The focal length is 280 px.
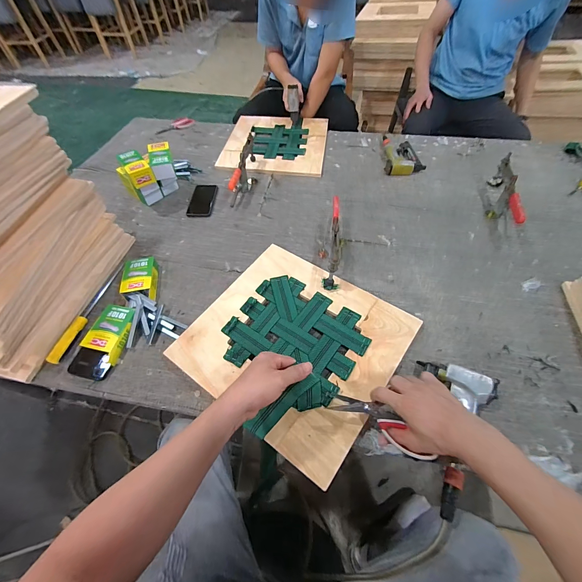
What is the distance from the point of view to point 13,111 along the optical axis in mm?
542

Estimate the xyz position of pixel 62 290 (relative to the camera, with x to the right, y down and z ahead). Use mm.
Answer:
(-526, -2, 646)

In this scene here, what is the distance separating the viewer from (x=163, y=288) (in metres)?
0.735

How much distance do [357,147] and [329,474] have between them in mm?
1121

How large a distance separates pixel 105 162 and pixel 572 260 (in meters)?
1.599

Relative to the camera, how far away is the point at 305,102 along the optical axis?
4.094 ft

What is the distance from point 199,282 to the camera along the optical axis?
0.746 m

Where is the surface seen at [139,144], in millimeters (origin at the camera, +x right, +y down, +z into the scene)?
(-645, -623, 1193)

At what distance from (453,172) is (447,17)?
30.17 inches

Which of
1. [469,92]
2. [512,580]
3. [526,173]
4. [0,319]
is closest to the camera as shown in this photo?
[512,580]

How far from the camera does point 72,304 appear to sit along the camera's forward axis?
669 mm

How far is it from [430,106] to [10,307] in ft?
5.255

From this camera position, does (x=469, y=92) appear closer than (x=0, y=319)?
No

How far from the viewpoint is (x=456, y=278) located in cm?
73.8

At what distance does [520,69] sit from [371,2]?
101.9 cm

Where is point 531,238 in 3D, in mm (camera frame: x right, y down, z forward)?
(695, -152, 811)

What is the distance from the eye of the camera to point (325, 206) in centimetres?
90.4

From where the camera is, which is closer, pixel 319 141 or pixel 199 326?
pixel 199 326

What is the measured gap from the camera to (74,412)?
1087mm

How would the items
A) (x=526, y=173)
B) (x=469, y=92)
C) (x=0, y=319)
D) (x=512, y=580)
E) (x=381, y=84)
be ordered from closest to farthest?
1. (x=512, y=580)
2. (x=0, y=319)
3. (x=526, y=173)
4. (x=469, y=92)
5. (x=381, y=84)

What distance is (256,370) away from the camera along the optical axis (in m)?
0.421

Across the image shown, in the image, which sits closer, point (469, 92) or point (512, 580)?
point (512, 580)

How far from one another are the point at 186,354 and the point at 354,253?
511 mm
